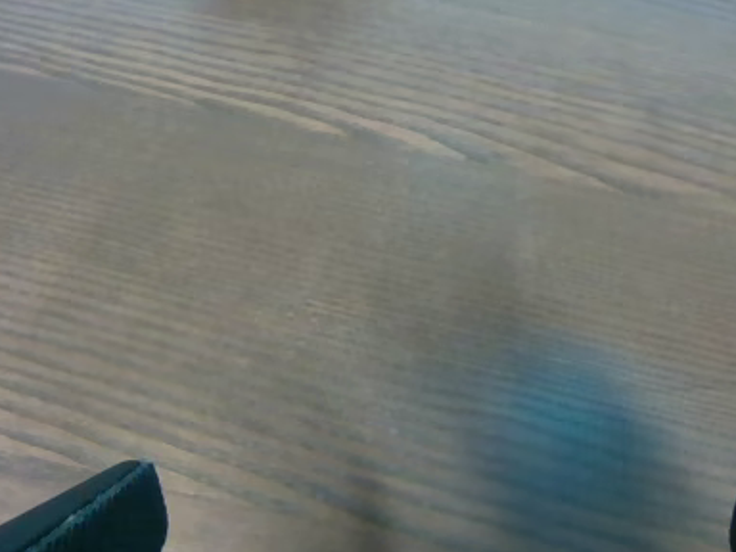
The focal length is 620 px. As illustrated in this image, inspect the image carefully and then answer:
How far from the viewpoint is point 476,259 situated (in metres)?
0.26

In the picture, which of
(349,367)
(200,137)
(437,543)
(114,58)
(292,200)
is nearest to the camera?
(437,543)

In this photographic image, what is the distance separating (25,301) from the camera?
25.0 cm

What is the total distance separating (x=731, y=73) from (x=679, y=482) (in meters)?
0.27

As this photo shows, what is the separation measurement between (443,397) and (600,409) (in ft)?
0.19

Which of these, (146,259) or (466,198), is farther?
(466,198)

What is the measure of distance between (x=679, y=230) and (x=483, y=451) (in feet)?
0.48

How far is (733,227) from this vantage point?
276 millimetres

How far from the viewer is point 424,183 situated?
0.29 meters

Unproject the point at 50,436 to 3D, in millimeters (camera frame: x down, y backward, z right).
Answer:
(53, -217, -103)

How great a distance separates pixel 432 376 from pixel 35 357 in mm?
141

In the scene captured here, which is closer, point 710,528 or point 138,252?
point 710,528

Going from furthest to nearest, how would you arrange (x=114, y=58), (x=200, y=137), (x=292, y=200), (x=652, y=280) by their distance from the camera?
(x=114, y=58)
(x=200, y=137)
(x=292, y=200)
(x=652, y=280)

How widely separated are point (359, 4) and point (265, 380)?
25.6 centimetres

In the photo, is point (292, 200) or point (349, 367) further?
point (292, 200)

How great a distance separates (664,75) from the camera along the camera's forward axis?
34.8cm

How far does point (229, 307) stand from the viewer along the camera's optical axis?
0.25m

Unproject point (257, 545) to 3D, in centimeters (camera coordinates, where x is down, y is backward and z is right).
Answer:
(8.2, -19.5, -3.3)

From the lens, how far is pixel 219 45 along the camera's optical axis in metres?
0.35

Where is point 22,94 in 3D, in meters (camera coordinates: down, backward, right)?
(-0.088, -0.324, -0.167)

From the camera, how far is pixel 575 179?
29.3cm

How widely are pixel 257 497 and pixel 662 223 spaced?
20.9 cm

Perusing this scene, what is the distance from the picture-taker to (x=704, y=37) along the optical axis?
375 millimetres
